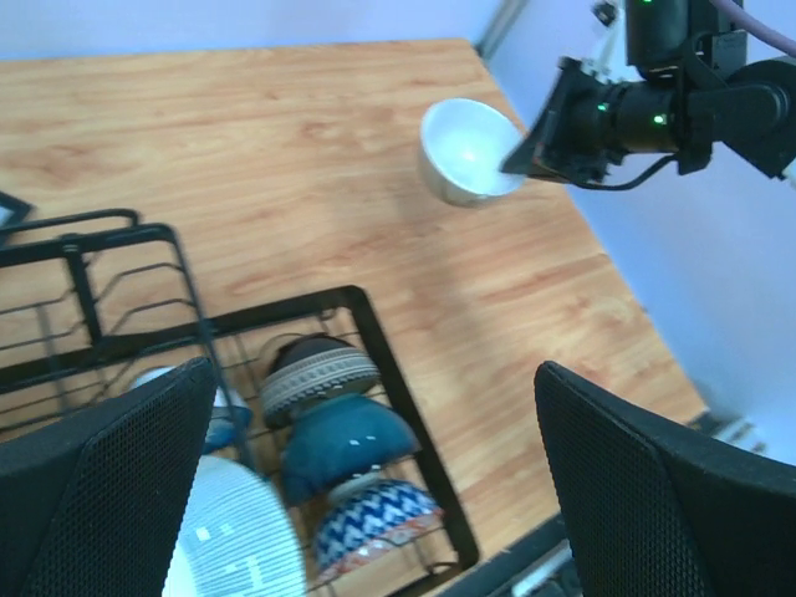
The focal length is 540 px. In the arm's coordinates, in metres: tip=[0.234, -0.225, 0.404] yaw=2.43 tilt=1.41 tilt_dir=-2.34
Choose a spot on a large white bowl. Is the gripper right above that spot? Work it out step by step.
Large white bowl: pixel (239, 556)
Where the gripper would land: (220, 535)
Error right in the image ~ -0.016 m (measured in the arm's xy plane; from this camera angle, the point appears right of the landing spot)
Error up in the image ~ -0.041 m
Image right, in the arm's axes = (cos(yaw), sin(yaw)) = (cos(2.43), sin(2.43)) = (-0.757, 0.653)
Image up, in the arm's axes = (-sin(yaw), cos(yaw)) = (-0.653, -0.757)
Move = error right * image right + error up * image up = -0.016 * (-0.757, 0.653) + (-0.041) * (-0.653, -0.757) = (0.039, 0.021) m
Target = tip + move = (0.234, -0.225) + (0.039, 0.021) = (0.273, -0.204) m
Distance to move = sqrt(0.039**2 + 0.021**2) = 0.044 m
Lined up (within 0.02 m)? 0.044 >= 0.02, so no
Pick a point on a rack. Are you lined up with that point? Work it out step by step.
Rack: pixel (92, 317)
Where the gripper would land: (220, 535)
Error right in the image ~ -0.121 m
Error up in the image ~ 0.116 m
Image right, in the arm's axes = (cos(yaw), sin(yaw)) = (cos(2.43), sin(2.43)) = (-0.757, 0.653)
Image up, in the arm's axes = (-sin(yaw), cos(yaw)) = (-0.653, -0.757)
Move = error right * image right + error up * image up = -0.121 * (-0.757, 0.653) + 0.116 * (-0.653, -0.757) = (0.016, -0.167) m
Target = tip + move = (0.234, -0.225) + (0.016, -0.167) = (0.250, -0.392) m
Distance to move = sqrt(0.016**2 + (-0.167)**2) = 0.168 m
Lined up (within 0.02 m)? 0.168 >= 0.02, so no
